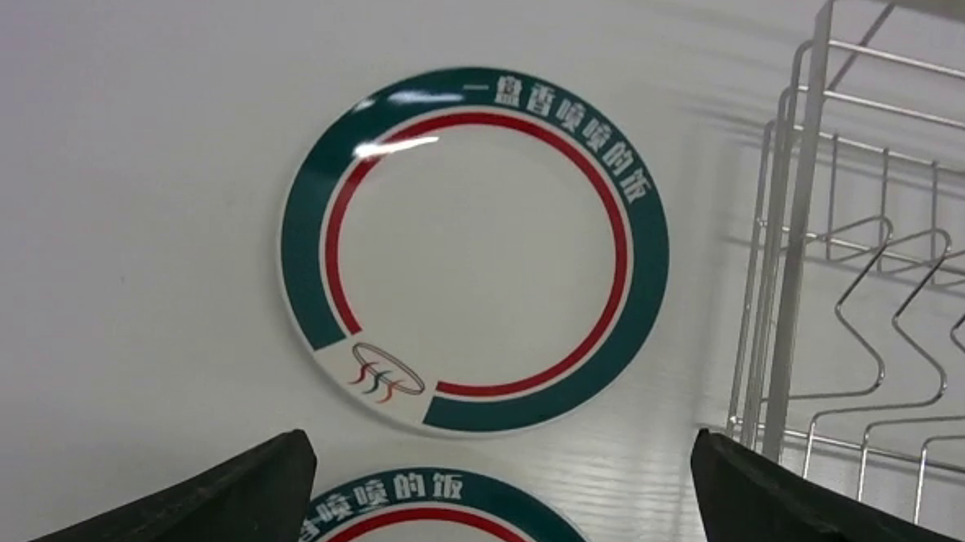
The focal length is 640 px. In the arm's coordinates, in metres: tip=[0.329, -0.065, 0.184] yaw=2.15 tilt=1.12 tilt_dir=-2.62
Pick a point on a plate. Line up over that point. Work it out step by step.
Plate: pixel (474, 234)
Where the gripper would land: (473, 486)
Gap right in the picture ≈ -0.001 m
Gap up in the picture ≈ 0.134 m
Picture right, in the arm's axes = (cos(yaw), sin(yaw)) = (cos(2.15), sin(2.15)) = (-0.547, 0.837)
Picture up, in the arm's axes = (-sin(yaw), cos(yaw)) = (-0.837, -0.547)
Move = gap right × picture right + gap up × picture up = -0.001 × (-0.547, 0.837) + 0.134 × (-0.837, -0.547) = (-0.112, -0.074) m
Target = tip + move = (0.329, -0.065) + (-0.112, -0.074) = (0.217, -0.139) m
Distance to move = √((-0.112)² + (-0.074)²) = 0.134 m
Already lined up (within 0.02 m)? 0.134 ≥ 0.02, so no
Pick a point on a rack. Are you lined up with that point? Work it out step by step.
Rack: pixel (898, 250)
Where the gripper would land: (473, 486)
Gap right in the picture ≈ 0.246 m
Gap up in the picture ≈ 0.134 m
Picture right, in the arm's axes = (cos(yaw), sin(yaw)) = (cos(2.15), sin(2.15)) = (-0.547, 0.837)
Picture up, in the arm's axes = (-sin(yaw), cos(yaw)) = (-0.837, -0.547)
Move = gap right × picture right + gap up × picture up = 0.246 × (-0.547, 0.837) + 0.134 × (-0.837, -0.547) = (-0.247, 0.133) m
Target = tip + move = (0.329, -0.065) + (-0.247, 0.133) = (0.082, 0.068) m
Distance to move = √((-0.247)² + 0.133²) = 0.281 m
Lined up (within 0.02 m)? 0.281 ≥ 0.02, so no
